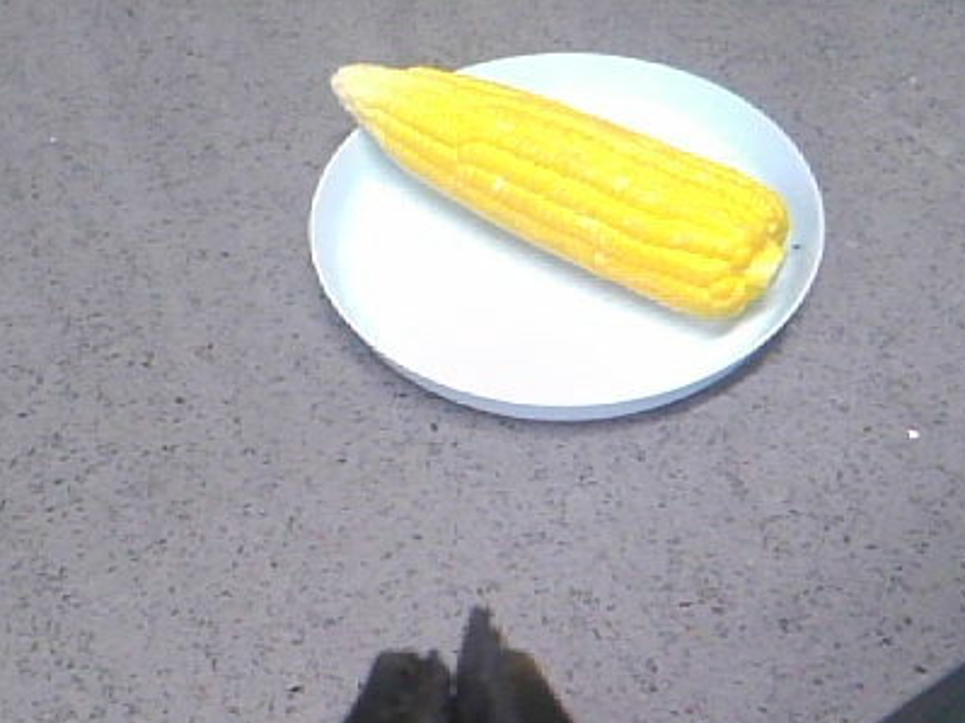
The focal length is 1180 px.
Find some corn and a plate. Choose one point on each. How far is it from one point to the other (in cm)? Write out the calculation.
Corn: at (668, 223), depth ≈ 38.2 cm
Plate: at (465, 308), depth ≈ 41.7 cm
Offset across the image ≈ 6.9 cm
Depth offset = 41.7 − 38.2 = 3.5 cm
Total distance = √(offset across the image² + depth offset²) = √(6.9² + 3.5²) = 7.7 cm
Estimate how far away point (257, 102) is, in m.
0.500
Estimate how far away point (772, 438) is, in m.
0.382
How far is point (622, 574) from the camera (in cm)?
35.6
